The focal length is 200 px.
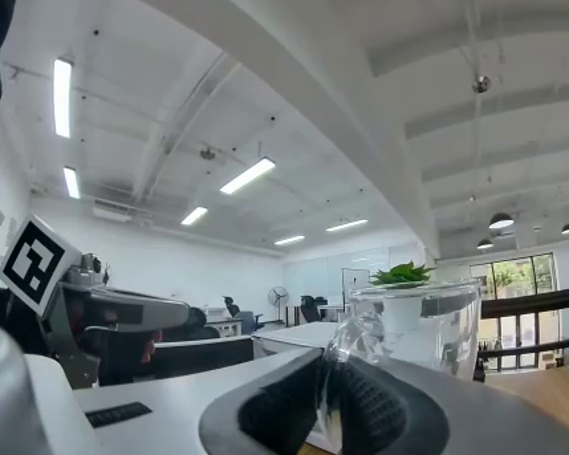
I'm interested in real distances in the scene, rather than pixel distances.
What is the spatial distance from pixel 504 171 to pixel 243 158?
590.7 centimetres

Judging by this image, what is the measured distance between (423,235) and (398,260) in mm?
1609

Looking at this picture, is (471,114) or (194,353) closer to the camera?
(194,353)

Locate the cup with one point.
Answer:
(418, 321)

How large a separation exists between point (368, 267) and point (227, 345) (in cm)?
591.9

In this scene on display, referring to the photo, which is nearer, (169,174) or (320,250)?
(169,174)

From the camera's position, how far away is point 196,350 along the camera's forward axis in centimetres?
39.9

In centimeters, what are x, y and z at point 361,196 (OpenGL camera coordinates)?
(218.6, 91.8, -548.2)

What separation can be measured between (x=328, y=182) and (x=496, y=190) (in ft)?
14.96

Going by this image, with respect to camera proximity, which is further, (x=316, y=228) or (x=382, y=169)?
(x=316, y=228)

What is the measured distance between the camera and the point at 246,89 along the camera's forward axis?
271.5 cm

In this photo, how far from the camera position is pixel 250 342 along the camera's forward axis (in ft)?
1.53

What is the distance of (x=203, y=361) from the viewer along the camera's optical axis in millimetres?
399

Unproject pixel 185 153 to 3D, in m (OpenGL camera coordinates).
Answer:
(-2.058, 1.517, -3.987)

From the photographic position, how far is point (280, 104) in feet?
9.66

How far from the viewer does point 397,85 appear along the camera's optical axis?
2305 millimetres

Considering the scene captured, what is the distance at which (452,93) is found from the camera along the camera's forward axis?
2116 mm

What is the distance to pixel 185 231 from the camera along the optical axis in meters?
6.11
